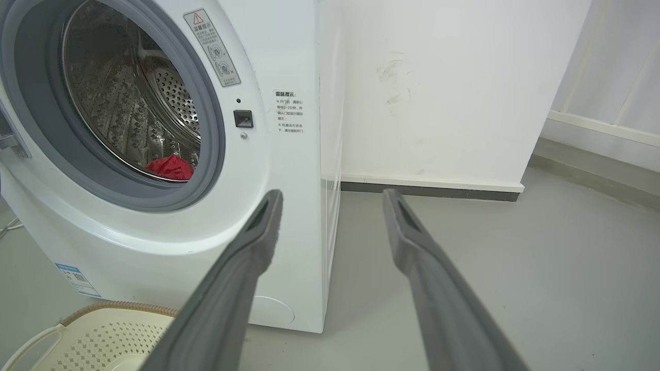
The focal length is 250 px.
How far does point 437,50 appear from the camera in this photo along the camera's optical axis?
0.770 meters

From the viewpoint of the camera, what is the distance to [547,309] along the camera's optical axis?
59.8cm

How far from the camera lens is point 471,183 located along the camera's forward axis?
96.3 cm

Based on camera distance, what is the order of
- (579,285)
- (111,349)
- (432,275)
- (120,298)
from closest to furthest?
1. (432,275)
2. (111,349)
3. (120,298)
4. (579,285)

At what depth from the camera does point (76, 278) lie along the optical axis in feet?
1.824

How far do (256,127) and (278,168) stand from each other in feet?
0.195

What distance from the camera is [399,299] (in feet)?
2.094

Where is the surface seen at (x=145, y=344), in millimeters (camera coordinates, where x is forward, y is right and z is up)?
(491, -365, -324)

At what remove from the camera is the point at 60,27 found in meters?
0.360

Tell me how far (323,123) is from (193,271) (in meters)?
0.378

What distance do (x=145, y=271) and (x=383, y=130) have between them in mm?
794

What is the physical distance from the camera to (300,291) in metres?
0.470

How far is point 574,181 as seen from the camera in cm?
110.4

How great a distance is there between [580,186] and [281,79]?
1.397m

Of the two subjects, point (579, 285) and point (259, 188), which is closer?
point (259, 188)

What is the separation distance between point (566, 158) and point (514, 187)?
1.687 ft

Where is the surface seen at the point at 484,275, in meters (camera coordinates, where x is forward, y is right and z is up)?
(0.693, 0.430, -0.257)

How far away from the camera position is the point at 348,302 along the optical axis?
0.635 m

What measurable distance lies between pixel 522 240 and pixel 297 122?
870 mm

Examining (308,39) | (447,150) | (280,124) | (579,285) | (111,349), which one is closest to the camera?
(308,39)

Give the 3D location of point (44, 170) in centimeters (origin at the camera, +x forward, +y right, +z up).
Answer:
(42.0, -49.5, 2.1)

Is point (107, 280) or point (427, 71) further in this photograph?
point (427, 71)
